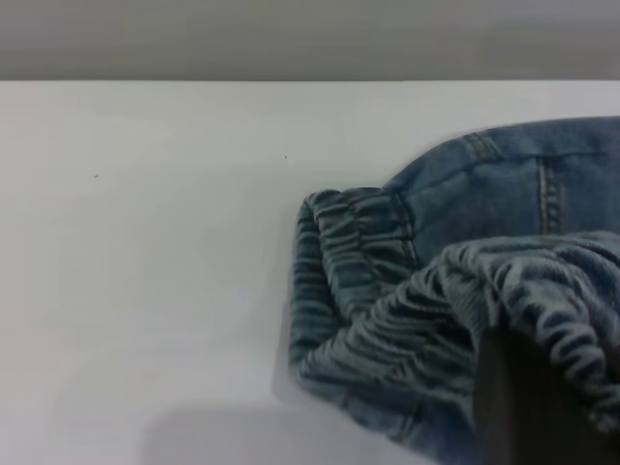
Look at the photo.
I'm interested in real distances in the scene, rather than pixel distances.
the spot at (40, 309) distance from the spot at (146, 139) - 92 millimeters
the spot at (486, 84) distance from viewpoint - 324 millimeters
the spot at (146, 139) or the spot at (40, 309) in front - the spot at (40, 309)
